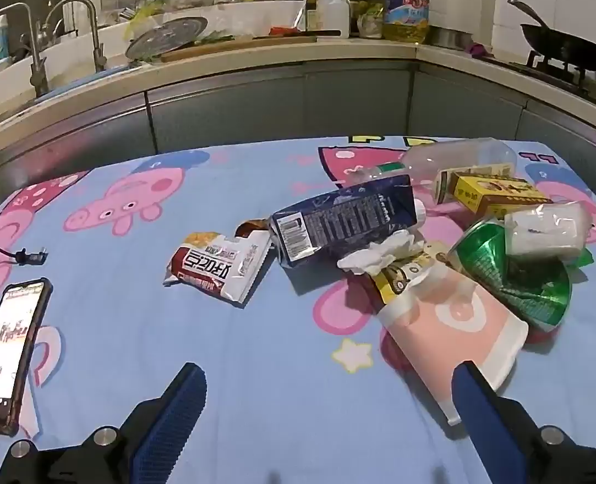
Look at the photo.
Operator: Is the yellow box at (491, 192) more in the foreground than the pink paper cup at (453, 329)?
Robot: nope
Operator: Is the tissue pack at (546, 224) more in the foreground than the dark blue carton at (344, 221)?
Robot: yep
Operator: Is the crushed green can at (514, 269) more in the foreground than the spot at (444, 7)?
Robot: yep
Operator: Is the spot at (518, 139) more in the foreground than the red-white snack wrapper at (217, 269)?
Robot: nope
